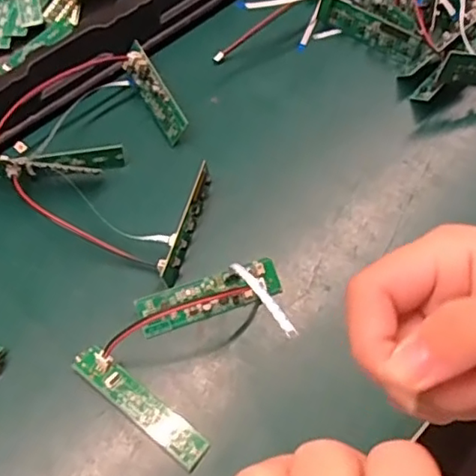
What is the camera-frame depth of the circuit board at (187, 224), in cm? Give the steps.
Edges: (206, 163), (164, 282)
True size across the line of sight ≈ 7.7 cm
Apparent size = √((206 - 164)² + (282 - 163)²) = 126 px
Focal length ≈ 600 px
Distance from the camera = focal length × true size / apparent size = 600 × 7.7 / 126 = 36.7 cm
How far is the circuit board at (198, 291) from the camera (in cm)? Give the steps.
Edges: (138, 316), (276, 270)
True size across the line of sight ≈ 8.4 cm
Apparent size = √((276 - 138)² + (316 - 270)²) = 145 px
Distance from the camera = focal length × true size / apparent size = 600 × 8.4 / 145 = 34.8 cm
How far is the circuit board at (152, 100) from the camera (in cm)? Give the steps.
Edges: (130, 51), (181, 138)
True size across the line of sight ≈ 7.0 cm
Apparent size = √((181 - 130)² + (138 - 51)²) = 101 px
Distance from the camera = focal length × true size / apparent size = 600 × 7.0 / 101 = 41.6 cm
